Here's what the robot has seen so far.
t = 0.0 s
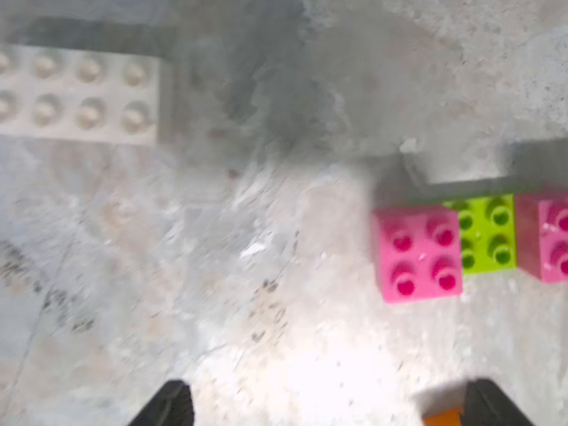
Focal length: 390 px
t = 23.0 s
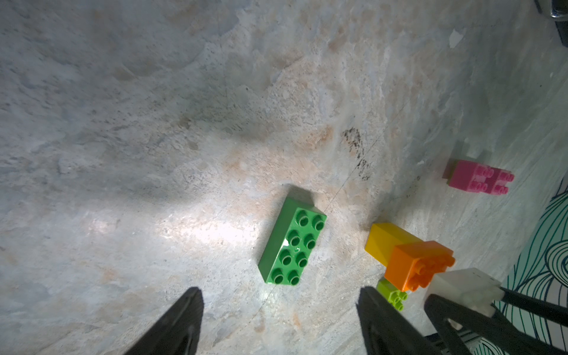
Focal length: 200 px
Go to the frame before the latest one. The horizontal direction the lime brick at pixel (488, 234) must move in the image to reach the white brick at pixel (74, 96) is left.
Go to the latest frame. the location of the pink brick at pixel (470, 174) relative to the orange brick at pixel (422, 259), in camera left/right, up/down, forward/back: 3.7 in to the right, 2.8 in up and 2.1 in forward
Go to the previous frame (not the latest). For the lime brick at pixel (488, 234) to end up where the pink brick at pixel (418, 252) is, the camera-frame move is 1.5 in to the left, 0.1 in down and 0.8 in back.
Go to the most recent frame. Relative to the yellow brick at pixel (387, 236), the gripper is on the left.
